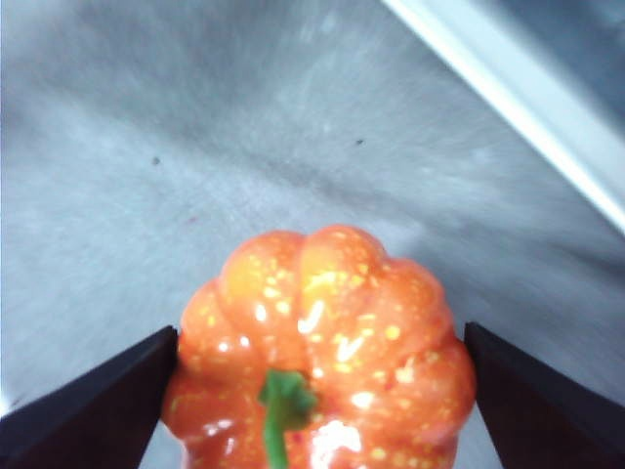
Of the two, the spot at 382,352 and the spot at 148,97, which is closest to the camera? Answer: The spot at 382,352
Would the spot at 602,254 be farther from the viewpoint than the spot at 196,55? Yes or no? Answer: No
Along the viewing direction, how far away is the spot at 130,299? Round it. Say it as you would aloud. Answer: Twenty-six centimetres
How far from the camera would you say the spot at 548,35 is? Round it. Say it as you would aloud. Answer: Twenty-six centimetres
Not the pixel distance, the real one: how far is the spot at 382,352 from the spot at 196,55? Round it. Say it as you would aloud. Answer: Twenty-five centimetres
